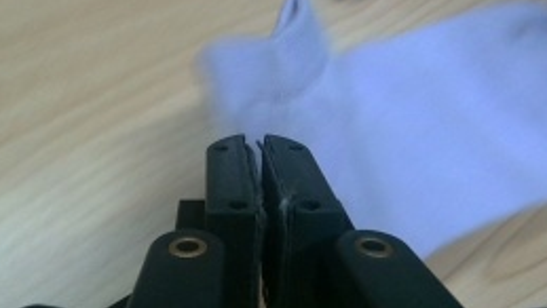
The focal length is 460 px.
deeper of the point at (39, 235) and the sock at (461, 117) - The sock at (461, 117)
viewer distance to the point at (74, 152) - 15 centimetres
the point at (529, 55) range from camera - 20 centimetres
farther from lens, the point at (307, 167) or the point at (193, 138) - The point at (193, 138)
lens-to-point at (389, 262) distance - 7 centimetres
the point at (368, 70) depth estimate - 18 centimetres
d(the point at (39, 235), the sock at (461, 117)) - 15 centimetres
